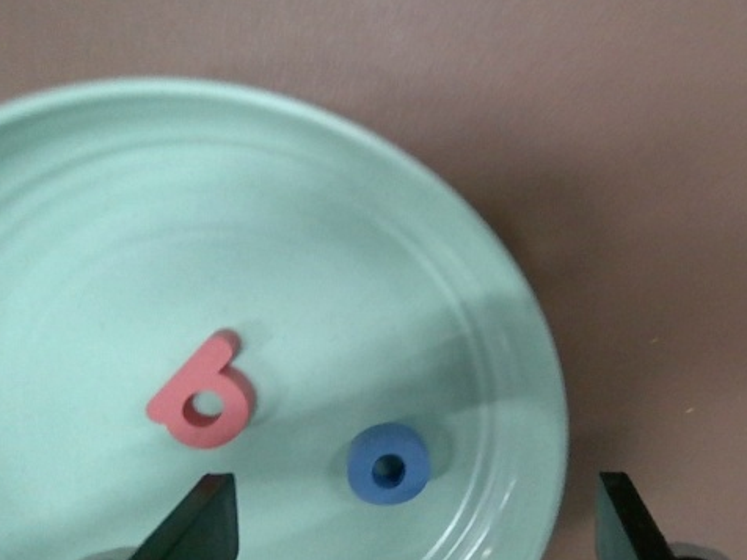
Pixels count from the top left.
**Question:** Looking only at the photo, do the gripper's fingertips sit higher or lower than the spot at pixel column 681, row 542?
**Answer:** In the photo, the gripper's fingertips appear higher than the spot at pixel column 681, row 542.

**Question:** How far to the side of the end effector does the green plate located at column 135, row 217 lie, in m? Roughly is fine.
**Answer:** Roughly 0.08 m left for the green plate located at column 135, row 217.

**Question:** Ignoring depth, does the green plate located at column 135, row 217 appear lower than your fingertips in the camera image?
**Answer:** No.

